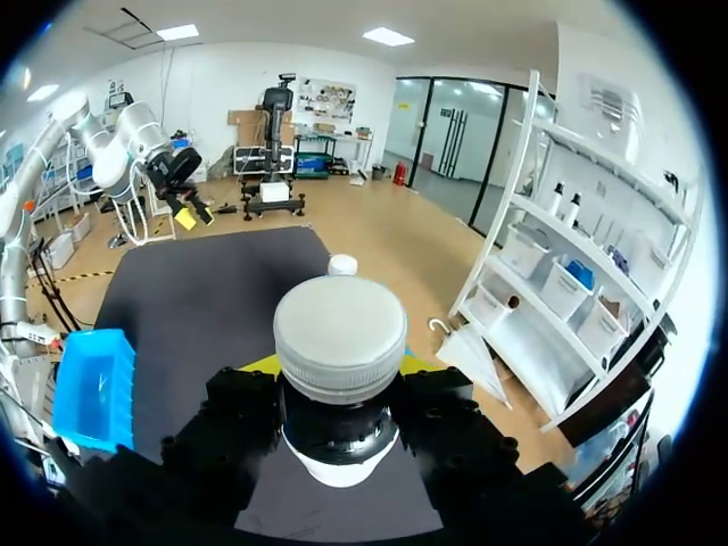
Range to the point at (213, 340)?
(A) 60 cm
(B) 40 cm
(B) 40 cm

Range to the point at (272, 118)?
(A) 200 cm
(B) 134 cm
(A) 200 cm

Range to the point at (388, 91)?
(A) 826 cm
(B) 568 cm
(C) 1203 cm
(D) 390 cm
(D) 390 cm

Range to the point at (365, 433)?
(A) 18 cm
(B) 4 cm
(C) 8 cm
(C) 8 cm

